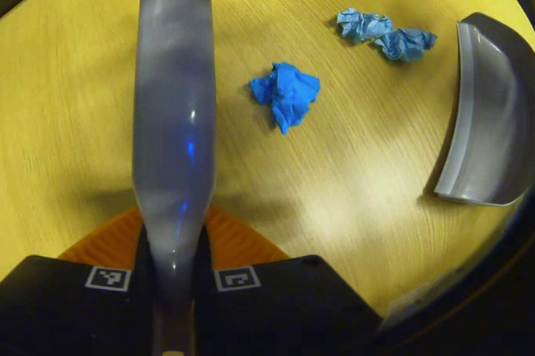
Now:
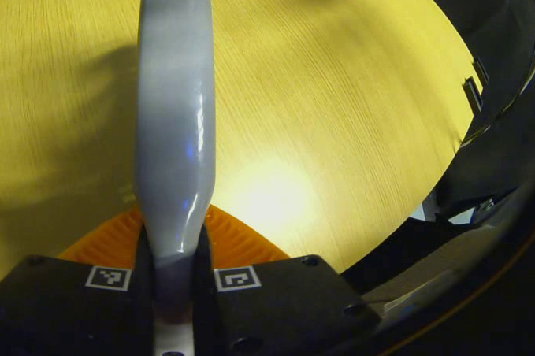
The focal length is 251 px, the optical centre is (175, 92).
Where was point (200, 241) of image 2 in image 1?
on the gripper
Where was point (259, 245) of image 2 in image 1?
on the gripper
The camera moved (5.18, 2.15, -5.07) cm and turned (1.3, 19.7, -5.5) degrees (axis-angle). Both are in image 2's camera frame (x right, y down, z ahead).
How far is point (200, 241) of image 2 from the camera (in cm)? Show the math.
Same point in image 1: it moves with the camera, so can't triangulate
Depth ≈ 9.3 cm
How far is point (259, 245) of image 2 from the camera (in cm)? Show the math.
Same point in image 1: it moves with the camera, so can't triangulate
Depth ≈ 8.4 cm
